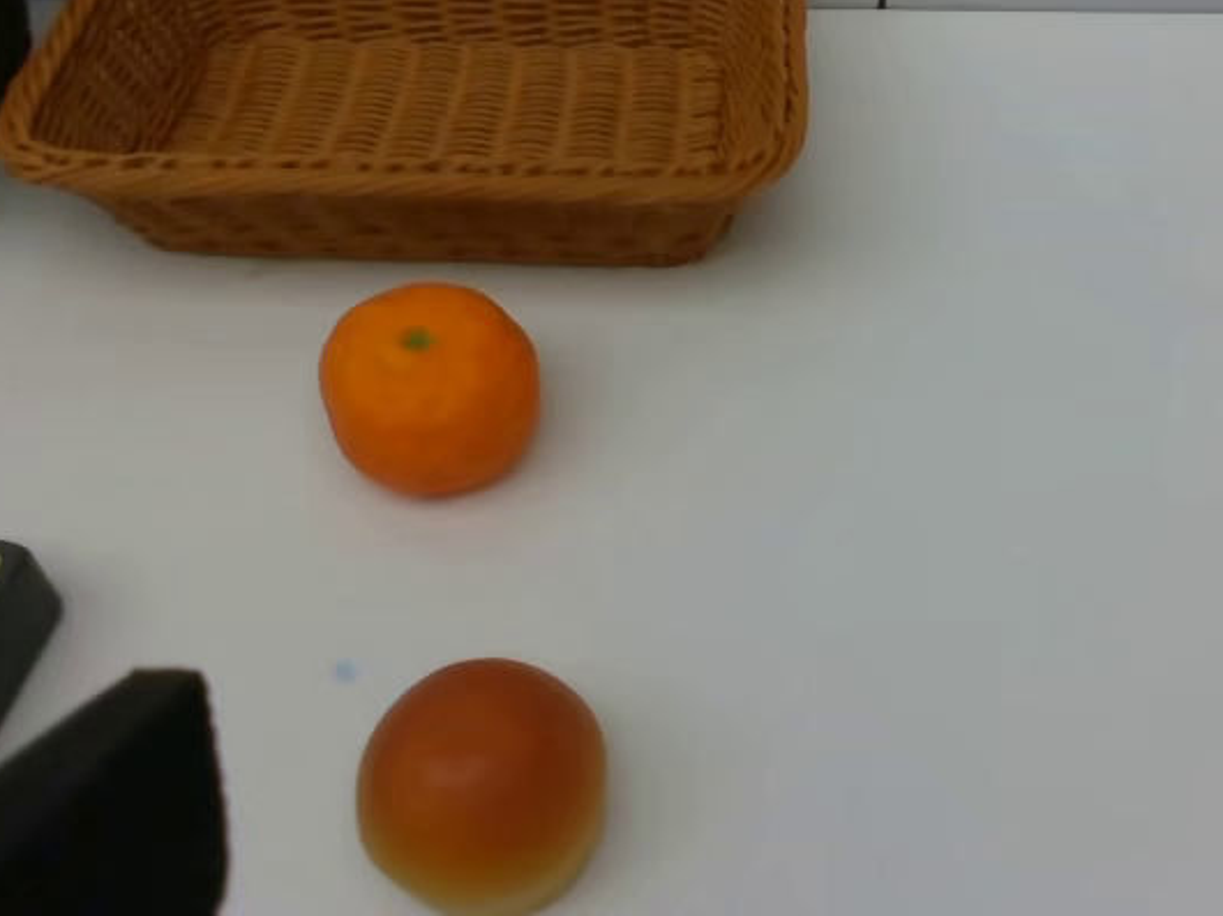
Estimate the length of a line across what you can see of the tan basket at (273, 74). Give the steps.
Actual size ≈ 30.4 cm
Edges: (25, 71), (807, 87)
Apparent size = √((807 - 25)² + (87 - 71)²) = 782 px
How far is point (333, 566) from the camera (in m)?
0.461
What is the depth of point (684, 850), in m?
0.394
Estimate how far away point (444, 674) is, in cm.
38.3
